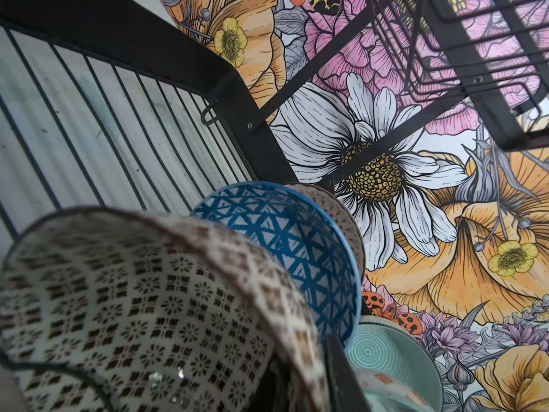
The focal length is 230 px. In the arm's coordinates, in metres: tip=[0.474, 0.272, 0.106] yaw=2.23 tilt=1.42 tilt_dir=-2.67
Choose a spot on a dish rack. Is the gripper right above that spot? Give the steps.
Dish rack: at (189, 103)
Where the gripper would land: (173, 396)
Error right in the picture: about -0.097 m, after correcting for the viewing angle (in raw pixels, the point is right of the landing spot)
Error up in the picture: about 0.222 m
Picture right, in the arm's axes = (cos(yaw), sin(yaw)) = (cos(2.23), sin(2.23)) = (-0.612, 0.790)
Picture up, in the arm's axes = (-sin(yaw), cos(yaw)) = (-0.790, -0.612)
Move = error right * picture right + error up * picture up = -0.097 * (-0.612, 0.790) + 0.222 * (-0.790, -0.612) = (-0.116, -0.212) m
Goal = tip + move = (0.474, 0.272) + (-0.116, -0.212) = (0.358, 0.060) m
Distance to move = sqrt((-0.116)^2 + (-0.212)^2) = 0.242 m
Lined up (within 0.02 m)? 0.242 >= 0.02, so no
